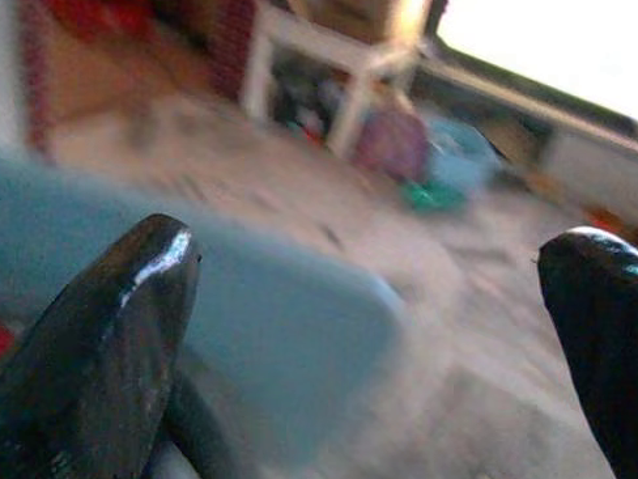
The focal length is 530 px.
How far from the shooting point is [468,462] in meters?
0.99

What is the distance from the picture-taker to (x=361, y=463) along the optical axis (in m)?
0.95

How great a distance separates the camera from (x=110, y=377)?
0.217ft

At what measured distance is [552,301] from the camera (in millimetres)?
97

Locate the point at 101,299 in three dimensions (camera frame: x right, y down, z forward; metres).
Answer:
(-0.028, 0.008, 0.069)

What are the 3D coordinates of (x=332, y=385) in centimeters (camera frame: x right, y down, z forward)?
(1.0, 10.2, 37.2)

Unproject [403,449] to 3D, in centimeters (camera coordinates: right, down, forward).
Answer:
(15.7, 38.8, 98.3)

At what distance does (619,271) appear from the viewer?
0.07 meters

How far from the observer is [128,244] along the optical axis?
83 millimetres

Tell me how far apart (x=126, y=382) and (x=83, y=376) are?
0.036ft

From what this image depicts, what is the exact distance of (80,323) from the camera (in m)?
0.07

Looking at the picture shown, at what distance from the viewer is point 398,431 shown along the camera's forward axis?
101.1 cm

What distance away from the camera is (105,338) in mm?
65

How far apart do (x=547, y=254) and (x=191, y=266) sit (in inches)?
2.67
